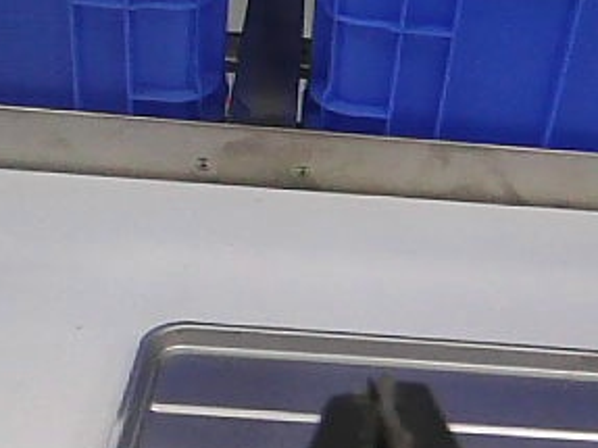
(1) The spot at (494,219) is how far from the camera, in centimetres?
Solution: 57.2
(2) The spot at (7,442) is how far from the camera, in centimetres?
Solution: 39.3
(3) The spot at (376,153) is how far from the camera, in centimetres?
Solution: 58.0
(4) The spot at (496,294) is how far from the camera, in centimetres?
Solution: 50.3
